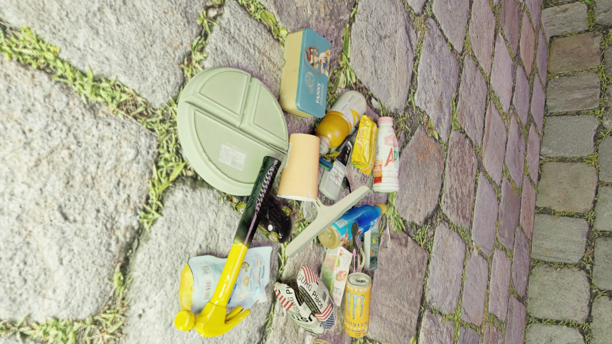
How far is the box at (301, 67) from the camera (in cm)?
89.4
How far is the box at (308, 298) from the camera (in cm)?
88.2
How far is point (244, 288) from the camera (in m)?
0.73
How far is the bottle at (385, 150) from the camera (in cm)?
115.0
